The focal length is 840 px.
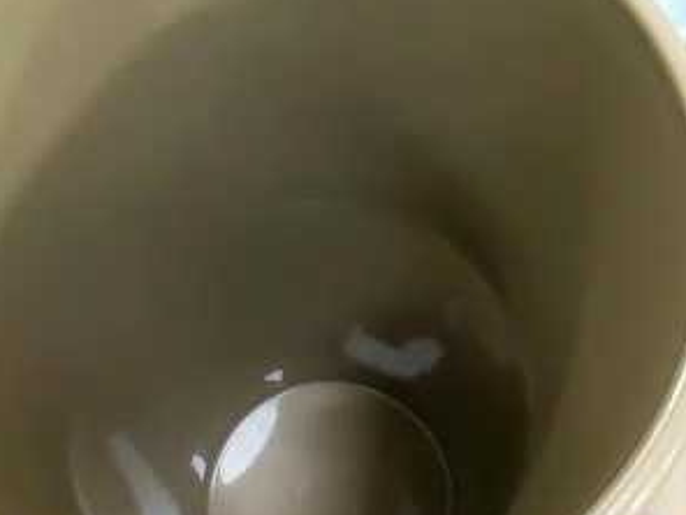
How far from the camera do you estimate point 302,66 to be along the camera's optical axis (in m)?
0.134

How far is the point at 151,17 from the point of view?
0.405 ft

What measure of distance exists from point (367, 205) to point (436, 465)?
5.9 cm

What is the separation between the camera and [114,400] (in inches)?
6.08

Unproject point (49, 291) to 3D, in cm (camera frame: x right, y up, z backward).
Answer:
(-5.0, -0.6, -13.8)

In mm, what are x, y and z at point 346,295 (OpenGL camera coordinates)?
(1, -8, -167)

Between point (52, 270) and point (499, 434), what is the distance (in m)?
0.089

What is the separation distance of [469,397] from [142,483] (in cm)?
6.7

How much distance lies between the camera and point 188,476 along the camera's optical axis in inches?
6.61

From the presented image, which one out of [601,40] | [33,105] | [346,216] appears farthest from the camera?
[346,216]

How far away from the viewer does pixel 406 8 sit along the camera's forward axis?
0.401 feet

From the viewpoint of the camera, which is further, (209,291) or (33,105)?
(209,291)

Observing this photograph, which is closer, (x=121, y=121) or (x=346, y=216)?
(x=121, y=121)

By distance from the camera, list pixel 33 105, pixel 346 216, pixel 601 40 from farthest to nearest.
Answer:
pixel 346 216, pixel 33 105, pixel 601 40

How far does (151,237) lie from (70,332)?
0.023 metres

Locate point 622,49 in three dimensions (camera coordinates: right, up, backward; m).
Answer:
(0.035, 0.025, -0.097)

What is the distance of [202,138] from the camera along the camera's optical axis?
143 millimetres

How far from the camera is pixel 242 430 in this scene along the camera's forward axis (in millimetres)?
177

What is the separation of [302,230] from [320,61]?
0.037 meters

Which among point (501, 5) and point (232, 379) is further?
point (232, 379)

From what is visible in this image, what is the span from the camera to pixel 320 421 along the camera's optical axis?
0.179 m

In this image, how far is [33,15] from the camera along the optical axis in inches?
4.45

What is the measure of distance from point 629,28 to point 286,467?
0.116m
